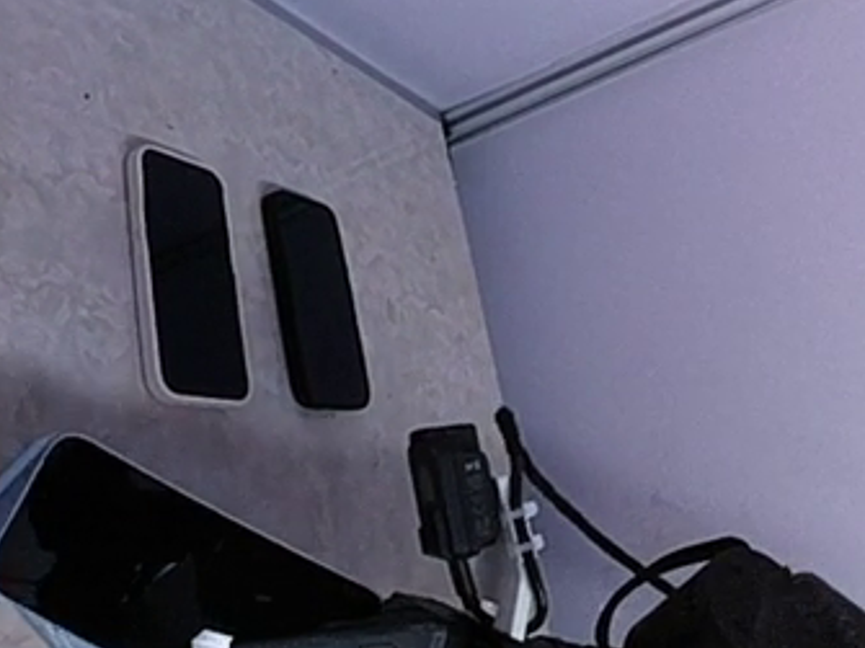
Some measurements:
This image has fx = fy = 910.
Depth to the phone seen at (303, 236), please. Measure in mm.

624 mm.

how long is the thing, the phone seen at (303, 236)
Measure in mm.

153 mm.

